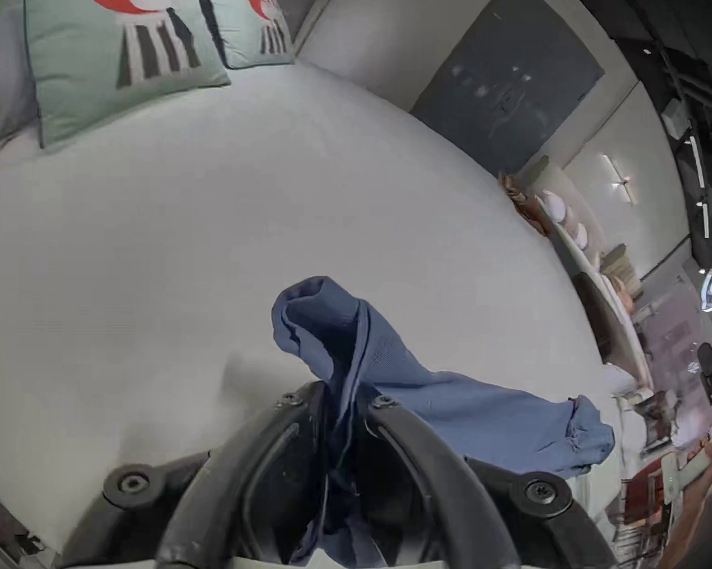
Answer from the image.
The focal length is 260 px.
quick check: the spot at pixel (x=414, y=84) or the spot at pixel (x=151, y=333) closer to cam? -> The spot at pixel (x=151, y=333)
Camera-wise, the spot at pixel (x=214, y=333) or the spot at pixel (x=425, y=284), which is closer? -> The spot at pixel (x=214, y=333)
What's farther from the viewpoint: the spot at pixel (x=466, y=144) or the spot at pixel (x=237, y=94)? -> The spot at pixel (x=466, y=144)
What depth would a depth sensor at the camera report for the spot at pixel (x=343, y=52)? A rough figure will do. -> 1882 mm
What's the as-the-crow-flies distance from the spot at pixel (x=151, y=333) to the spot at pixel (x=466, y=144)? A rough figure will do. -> 3158 mm
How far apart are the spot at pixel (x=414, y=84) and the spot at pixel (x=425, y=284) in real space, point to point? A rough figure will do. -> 2700 mm
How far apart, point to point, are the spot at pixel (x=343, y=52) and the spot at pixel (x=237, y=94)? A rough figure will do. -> 2371 mm
